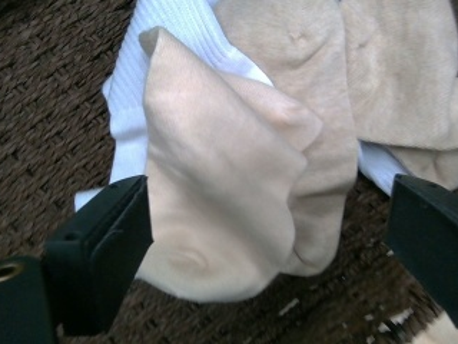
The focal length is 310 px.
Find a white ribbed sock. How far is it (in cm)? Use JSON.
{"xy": [185, 16], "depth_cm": 14.7}
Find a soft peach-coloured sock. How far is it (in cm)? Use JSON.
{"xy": [422, 113], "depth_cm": 16.1}
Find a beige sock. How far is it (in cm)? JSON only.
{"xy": [229, 138], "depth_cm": 12.8}
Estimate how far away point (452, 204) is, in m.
0.074
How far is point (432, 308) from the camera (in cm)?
13.1
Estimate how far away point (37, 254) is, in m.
0.170
